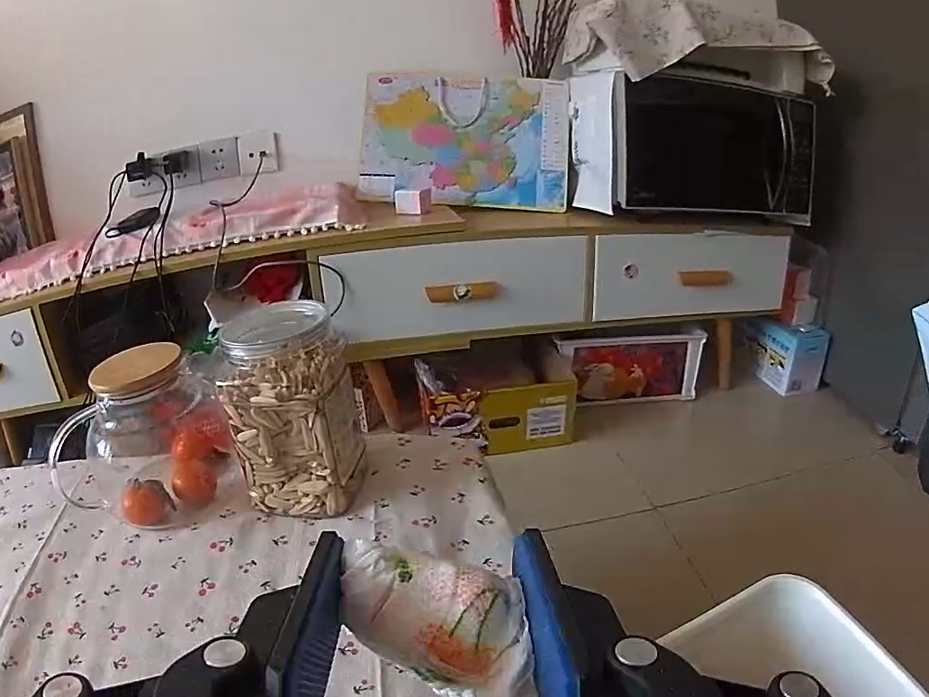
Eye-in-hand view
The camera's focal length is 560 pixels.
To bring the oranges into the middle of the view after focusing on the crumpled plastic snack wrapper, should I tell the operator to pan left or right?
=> left
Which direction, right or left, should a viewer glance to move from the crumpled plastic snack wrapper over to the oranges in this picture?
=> left
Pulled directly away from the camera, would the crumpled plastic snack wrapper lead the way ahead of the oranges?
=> no
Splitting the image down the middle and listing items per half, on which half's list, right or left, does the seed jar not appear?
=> right
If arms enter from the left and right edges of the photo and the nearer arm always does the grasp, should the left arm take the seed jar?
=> yes
